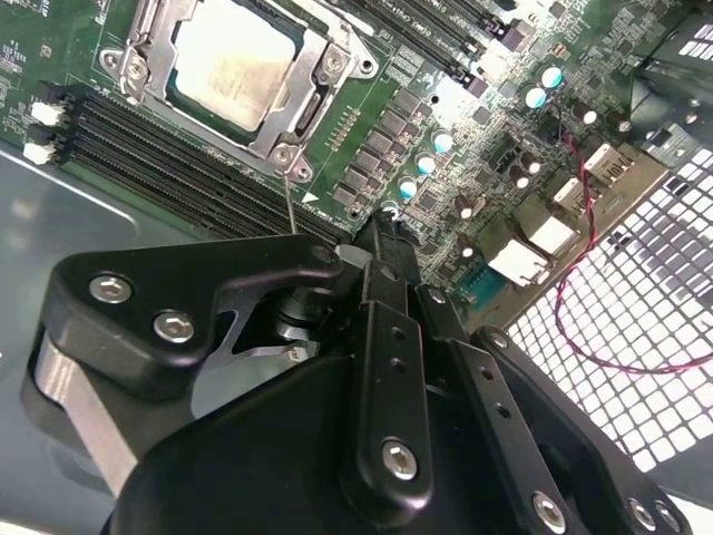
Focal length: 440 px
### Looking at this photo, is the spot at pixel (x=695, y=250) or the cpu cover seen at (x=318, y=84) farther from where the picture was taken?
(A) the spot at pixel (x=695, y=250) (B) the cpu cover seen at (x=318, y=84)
(B)

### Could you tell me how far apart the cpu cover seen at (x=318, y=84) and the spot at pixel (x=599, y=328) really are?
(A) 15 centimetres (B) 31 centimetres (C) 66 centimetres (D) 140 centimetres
(A)

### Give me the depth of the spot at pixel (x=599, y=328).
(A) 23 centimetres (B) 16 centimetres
(B)

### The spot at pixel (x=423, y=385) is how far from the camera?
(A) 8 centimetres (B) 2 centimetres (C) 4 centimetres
(A)

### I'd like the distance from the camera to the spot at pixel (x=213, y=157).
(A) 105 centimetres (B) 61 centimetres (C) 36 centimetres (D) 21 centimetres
(D)

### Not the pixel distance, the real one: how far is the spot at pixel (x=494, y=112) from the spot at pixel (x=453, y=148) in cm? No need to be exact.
2 centimetres

